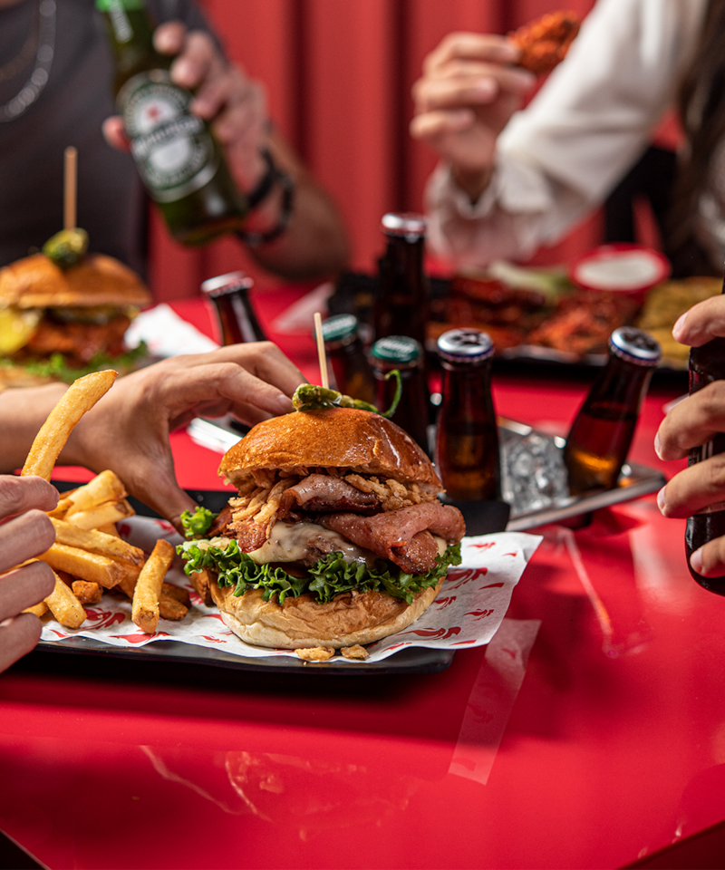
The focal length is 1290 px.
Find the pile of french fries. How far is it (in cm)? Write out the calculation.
Pixel: (97, 531)
Opposite edges: (59, 401), (144, 631)
Span in pixels = sqrt((144 - 59)^2 + (631 - 401)^2) = 245 px
Actual span ≈ 11.7 cm
Distance = focal length * actual span / span in pixels = 1290 * 11.7 / 245 = 61.6 cm
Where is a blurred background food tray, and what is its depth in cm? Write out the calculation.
Pixel: (543, 315)
Opposite edges: (328, 302), (720, 291)
Span in pixels = sqrt((720 - 328)^2 + (302 - 291)^2) = 392 px
Actual span ≈ 33.8 cm
Distance = focal length * actual span / span in pixels = 1290 * 33.8 / 392 = 111.2 cm
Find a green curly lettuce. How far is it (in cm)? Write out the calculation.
Pixel: (319, 573)
Opposite edges: (186, 567), (458, 562)
Span in pixels = sqrt((458 - 186)^2 + (567 - 562)^2) = 272 px
Actual span ≈ 12.6 cm
Distance = focal length * actual span / span in pixels = 1290 * 12.6 / 272 = 59.8 cm
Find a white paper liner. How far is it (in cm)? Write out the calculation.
Pixel: (433, 629)
Opposite edges: (45, 618), (509, 593)
Span in pixels = sqrt((509 - 45)^2 + (618 - 593)^2) = 465 px
Actual span ≈ 22.2 cm
Distance = focal length * actual span / span in pixels = 1290 * 22.2 / 465 = 61.6 cm
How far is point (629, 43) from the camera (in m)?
1.310
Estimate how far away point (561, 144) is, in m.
1.350
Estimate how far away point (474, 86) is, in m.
1.095
